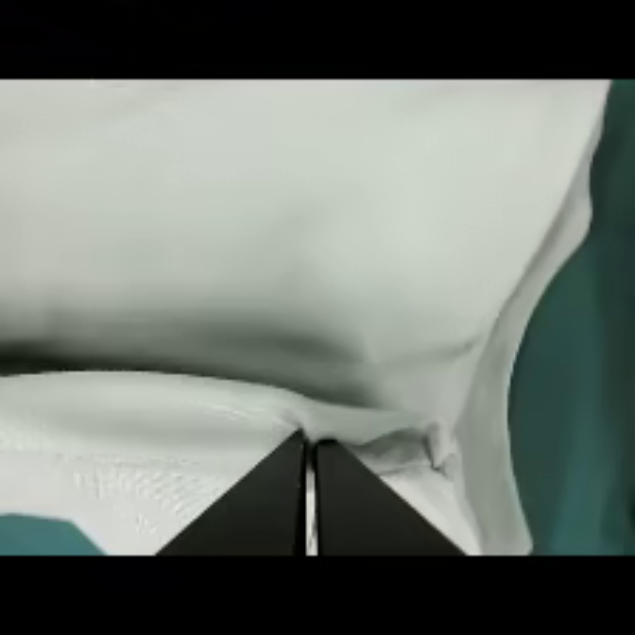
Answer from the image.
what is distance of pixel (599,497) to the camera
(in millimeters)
~249 millimeters
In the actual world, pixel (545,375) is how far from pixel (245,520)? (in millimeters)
~161 millimeters
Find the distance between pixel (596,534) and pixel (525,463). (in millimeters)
~43 millimeters
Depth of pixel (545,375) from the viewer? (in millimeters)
~237 millimeters
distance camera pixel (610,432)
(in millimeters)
~242 millimeters
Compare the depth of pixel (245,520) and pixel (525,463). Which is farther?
pixel (525,463)
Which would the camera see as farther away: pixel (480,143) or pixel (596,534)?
pixel (596,534)
